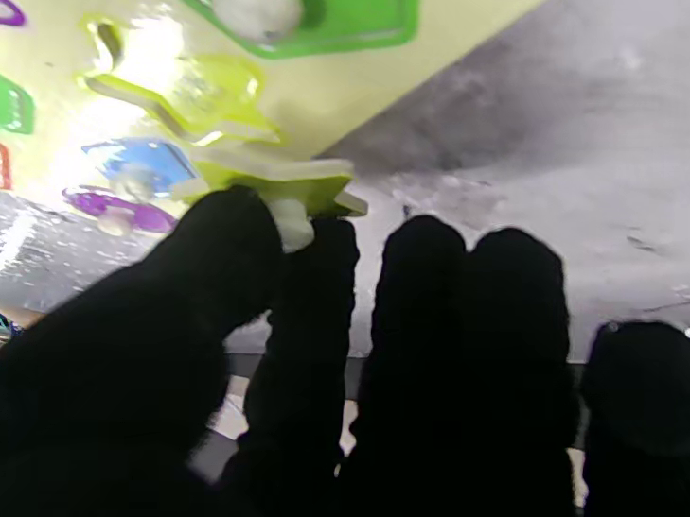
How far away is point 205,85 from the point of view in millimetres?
119

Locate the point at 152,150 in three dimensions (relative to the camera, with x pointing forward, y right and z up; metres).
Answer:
(0.155, -0.057, 0.032)

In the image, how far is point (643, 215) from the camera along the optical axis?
154 mm

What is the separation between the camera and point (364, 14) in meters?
0.089

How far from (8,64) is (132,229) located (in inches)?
4.23

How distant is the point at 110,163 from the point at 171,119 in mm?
47

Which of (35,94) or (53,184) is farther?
(53,184)

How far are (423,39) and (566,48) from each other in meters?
0.026

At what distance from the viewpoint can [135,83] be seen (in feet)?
0.405

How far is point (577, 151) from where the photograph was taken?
5.02 inches

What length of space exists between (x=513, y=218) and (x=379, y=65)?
0.092 meters

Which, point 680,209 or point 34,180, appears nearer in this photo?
point 680,209

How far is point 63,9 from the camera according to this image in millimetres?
103

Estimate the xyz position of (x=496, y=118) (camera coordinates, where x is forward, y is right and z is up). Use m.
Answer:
(0.120, 0.035, 0.032)

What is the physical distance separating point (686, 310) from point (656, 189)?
12.3cm

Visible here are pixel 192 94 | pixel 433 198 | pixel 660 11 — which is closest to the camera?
pixel 660 11

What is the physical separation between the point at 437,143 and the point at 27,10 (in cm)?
9.5

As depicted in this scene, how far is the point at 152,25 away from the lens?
0.102 meters

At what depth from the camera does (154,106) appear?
0.431 feet

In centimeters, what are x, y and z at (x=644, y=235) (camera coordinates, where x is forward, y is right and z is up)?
(16.7, 9.7, 0.7)

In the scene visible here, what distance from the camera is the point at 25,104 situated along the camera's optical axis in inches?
5.62

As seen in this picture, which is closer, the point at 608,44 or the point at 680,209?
the point at 608,44

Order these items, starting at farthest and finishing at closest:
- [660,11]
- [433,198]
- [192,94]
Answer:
[433,198], [192,94], [660,11]
